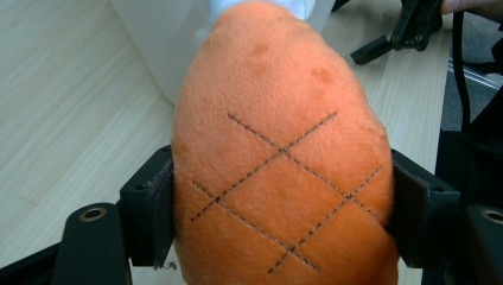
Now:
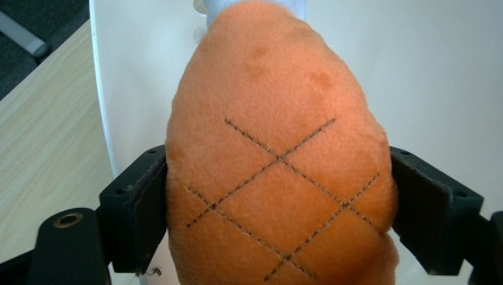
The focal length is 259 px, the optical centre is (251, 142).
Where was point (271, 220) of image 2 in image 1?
moved
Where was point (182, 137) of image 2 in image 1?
moved
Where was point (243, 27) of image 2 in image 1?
moved
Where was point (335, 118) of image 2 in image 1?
moved
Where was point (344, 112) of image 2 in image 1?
moved
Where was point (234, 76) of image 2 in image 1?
moved
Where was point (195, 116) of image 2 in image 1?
moved
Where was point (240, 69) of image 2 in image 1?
moved
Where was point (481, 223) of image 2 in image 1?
on the gripper
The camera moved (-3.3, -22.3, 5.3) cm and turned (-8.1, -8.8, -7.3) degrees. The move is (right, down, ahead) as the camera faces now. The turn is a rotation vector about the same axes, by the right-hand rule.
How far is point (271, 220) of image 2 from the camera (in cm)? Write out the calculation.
Same point in image 1: it moved, so can't triangulate
Depth by eye ≈ 6.4 cm
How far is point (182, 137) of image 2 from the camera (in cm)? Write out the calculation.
Same point in image 1: it moved, so can't triangulate
Depth by eye ≈ 7.0 cm
